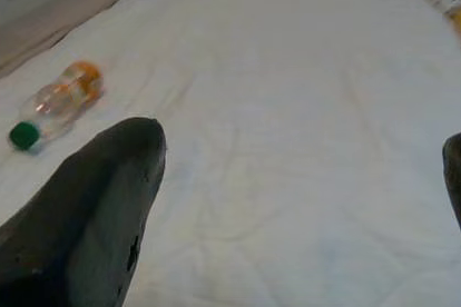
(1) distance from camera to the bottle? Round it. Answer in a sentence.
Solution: The camera is 57 centimetres from the bottle.
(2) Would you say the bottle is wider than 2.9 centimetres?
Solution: yes
